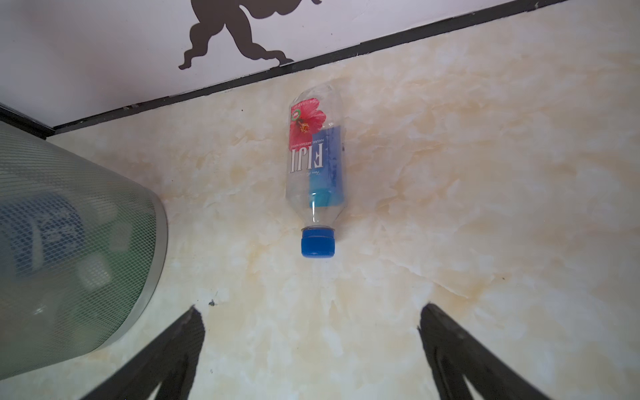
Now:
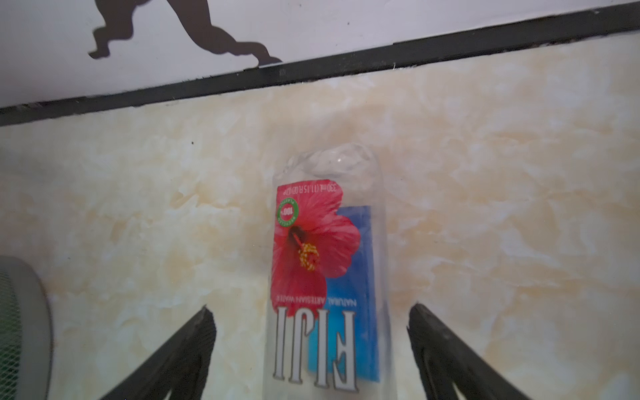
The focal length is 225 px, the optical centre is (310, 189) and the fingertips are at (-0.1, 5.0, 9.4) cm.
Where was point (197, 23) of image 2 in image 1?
[244, 42]
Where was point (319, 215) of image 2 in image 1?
[309, 111]
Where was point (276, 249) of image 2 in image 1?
[290, 130]
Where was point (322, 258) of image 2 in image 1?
[310, 127]
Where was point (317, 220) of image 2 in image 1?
[308, 113]
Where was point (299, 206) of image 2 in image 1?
[300, 110]
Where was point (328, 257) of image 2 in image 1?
[313, 126]
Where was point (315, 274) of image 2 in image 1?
[307, 134]
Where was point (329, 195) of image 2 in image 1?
[314, 103]
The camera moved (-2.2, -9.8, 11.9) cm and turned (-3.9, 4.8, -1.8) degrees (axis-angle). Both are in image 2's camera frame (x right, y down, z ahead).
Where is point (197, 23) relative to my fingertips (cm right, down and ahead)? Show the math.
In image 1: (244, 42)
Lens distortion: small
With the camera's turn undone = (244, 42) rotated by (3.9, -4.8, 1.8) degrees = (224, 12)
Parallax in x = 224 - 197 = 27 px
Pixels from centre = 224 - 310 = -86 px
Depth = (focal length × move right - pixels from centre × move ahead) / parallax = (225 × (-2.2) - (-86) × 11.9) / 27 = (-495 - (-1023.4)) / 27 = 528.4 / 27 = 19.6 cm
Right of the camera ≈ -9.9 cm
Down from the camera ≈ -13.6 cm
From the fingertips = (right, down, depth) - fingertips = (-9.9, -13.6, 19.6) - (-0.1, 5.0, 9.4) = (-9.8, -18.6, 10.2) cm
Would closing now pinch that exact spot? no
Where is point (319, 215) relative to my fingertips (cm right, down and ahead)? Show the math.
In image 1: (309, 111)
Lens distortion: small, but non-square pixels can throw off triangulation
Depth ≈ 9.9 cm
Right of the camera = (x - centre x) × depth / focal length = (319 - 310) × 9.9 / 225 = 0.4 cm
Down from the camera = (y - centre y) × depth / focal length = (215 - 189) × 9.9 / 225 = 1.1 cm
From the fingertips = (right, down, depth) - fingertips = (0.4, 1.1, 9.9) - (-0.1, 5.0, 9.4) = (0.5, -3.9, 0.5) cm
Would closing now pinch that exact spot? no
